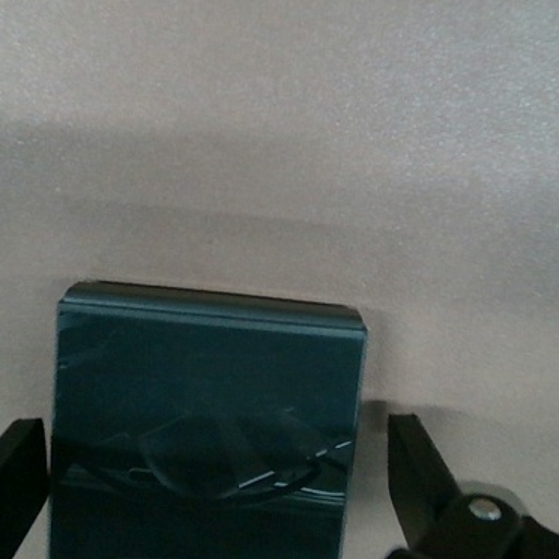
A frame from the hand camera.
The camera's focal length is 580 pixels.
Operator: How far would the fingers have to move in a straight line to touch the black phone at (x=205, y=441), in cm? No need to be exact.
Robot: That's about 3 cm.
